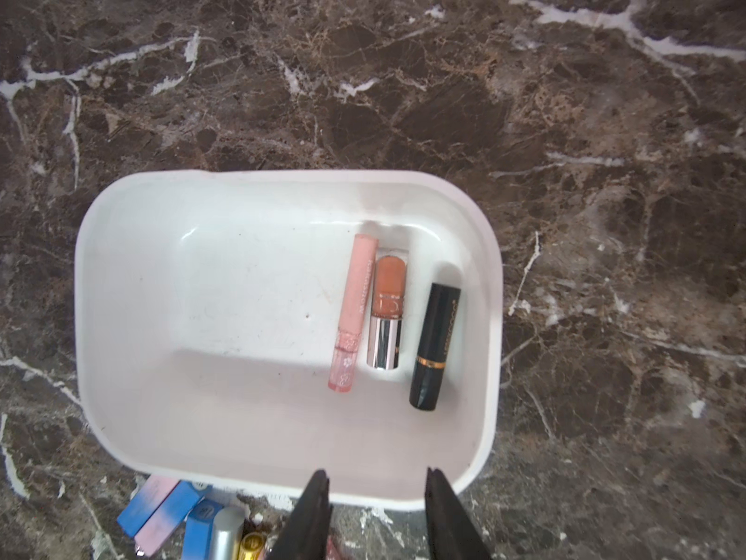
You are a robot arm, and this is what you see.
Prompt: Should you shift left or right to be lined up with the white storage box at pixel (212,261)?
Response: Left.

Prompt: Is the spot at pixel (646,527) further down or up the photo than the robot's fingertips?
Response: Down.

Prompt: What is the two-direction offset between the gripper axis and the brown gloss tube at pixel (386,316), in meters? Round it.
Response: Right by 0.01 m and down by 0.02 m.

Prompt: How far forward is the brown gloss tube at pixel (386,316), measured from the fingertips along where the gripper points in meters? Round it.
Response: 0.11 m.

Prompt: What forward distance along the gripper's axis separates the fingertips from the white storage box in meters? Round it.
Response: 0.16 m.

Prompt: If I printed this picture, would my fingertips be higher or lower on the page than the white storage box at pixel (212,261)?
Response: Lower.

